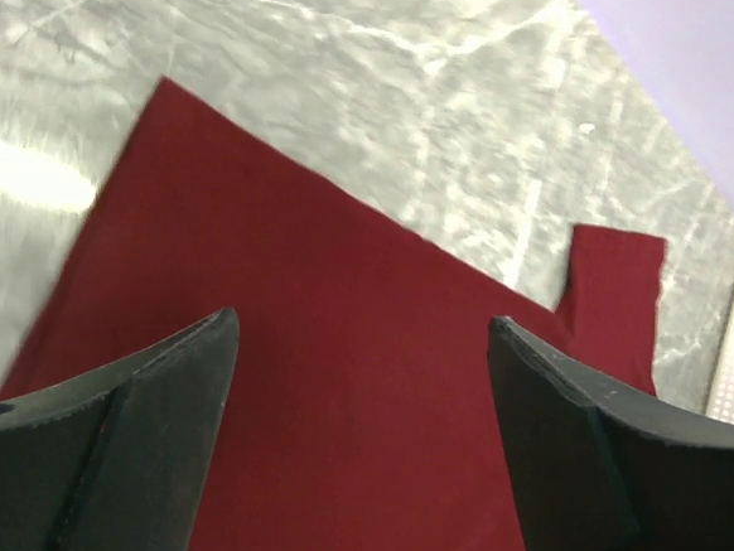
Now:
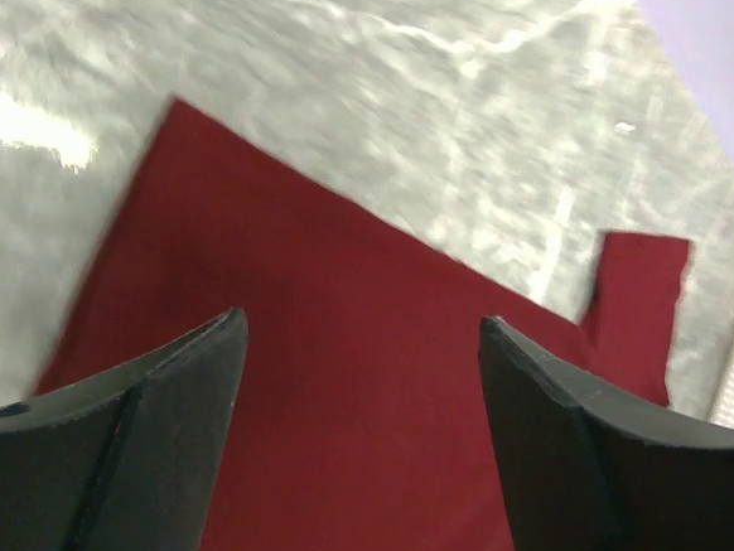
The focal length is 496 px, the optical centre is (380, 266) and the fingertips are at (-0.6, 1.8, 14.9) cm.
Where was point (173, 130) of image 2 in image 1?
[162, 107]
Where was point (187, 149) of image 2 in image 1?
[173, 121]
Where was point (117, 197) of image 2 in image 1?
[109, 166]
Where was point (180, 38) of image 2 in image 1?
[169, 30]
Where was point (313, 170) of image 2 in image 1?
[289, 150]
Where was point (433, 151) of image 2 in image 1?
[400, 139]
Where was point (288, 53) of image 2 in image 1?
[264, 46]
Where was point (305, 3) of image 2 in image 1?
[279, 4]
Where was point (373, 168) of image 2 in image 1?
[345, 151]
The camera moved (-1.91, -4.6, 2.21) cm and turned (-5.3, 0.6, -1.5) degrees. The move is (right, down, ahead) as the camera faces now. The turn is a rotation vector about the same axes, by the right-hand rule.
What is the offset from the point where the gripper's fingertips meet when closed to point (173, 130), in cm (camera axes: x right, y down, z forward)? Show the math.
Match in image 1: (162, 107)
Lens distortion: small
Without the rotation = (162, 107) rotated by (5.3, -0.6, 1.5) degrees = (153, 48)
Disparity in y = 48 - 130 = -82 px
Pixels from centre = 48 - 266 = -218 px
Depth = (focal length × move down - pixels from centre × move ahead) / disparity = (496 × (-4.6) - (-218) × 2.21) / (-82) = (-2281.6 - (-481.78)) / (-82) = -1799.82 / (-82) = 21.9 cm
Right of the camera = (x - centre x) × depth / focal length = (173 - 380) × 21.9 / 496 = -9.1 cm
Down from the camera = (y - centre y) × depth / focal length = (130 - 266) × 21.9 / 496 = -6.0 cm
From the fingertips = (right, down, depth) - fingertips = (-9.1, -6.0, 21.9) - (-0.6, 1.8, 14.9) = (-8.5, -7.8, 7.0) cm
If I closed now, would that point be between the fingertips? no
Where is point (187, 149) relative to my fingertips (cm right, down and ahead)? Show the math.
Match in image 1: (173, 121)
Lens distortion: small
Without the rotation = (173, 121) rotated by (5.3, -0.6, 1.5) degrees = (165, 63)
Disparity in y = 63 - 149 = -86 px
Pixels from centre = 63 - 266 = -203 px
Depth = (focal length × move down - pixels from centre × move ahead) / disparity = (496 × (-4.6) - (-203) × 2.21) / (-86) = (-2281.6 - (-448.63)) / (-86) = -1832.97 / (-86) = 21.3 cm
Right of the camera = (x - centre x) × depth / focal length = (187 - 380) × 21.3 / 496 = -8.3 cm
Down from the camera = (y - centre y) × depth / focal length = (149 - 266) × 21.3 / 496 = -5.0 cm
From the fingertips = (right, down, depth) - fingertips = (-8.3, -5.0, 21.3) - (-0.6, 1.8, 14.9) = (-7.7, -6.8, 6.4) cm
If I closed now, would that point be between the fingertips? no
